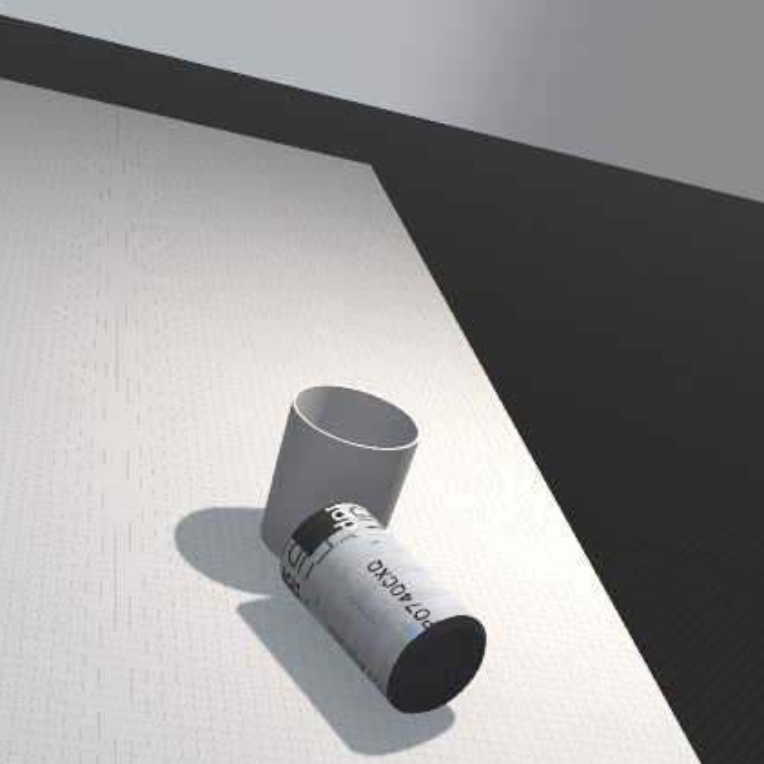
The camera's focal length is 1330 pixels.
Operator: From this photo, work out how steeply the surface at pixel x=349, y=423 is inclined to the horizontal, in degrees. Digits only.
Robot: 89
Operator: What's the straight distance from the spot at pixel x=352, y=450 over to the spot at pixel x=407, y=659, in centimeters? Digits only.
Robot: 14.7
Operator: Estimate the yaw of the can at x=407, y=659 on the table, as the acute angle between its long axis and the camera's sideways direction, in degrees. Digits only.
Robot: 55
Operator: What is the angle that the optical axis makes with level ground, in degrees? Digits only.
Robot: 22
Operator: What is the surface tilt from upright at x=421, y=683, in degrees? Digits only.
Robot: 0
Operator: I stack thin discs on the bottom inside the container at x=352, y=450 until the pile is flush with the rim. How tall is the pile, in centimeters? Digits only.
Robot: 9.1
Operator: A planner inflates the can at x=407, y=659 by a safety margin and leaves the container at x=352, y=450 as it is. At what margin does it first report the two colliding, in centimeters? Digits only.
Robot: 0.6
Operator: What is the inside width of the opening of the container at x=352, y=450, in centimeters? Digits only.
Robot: 7.9
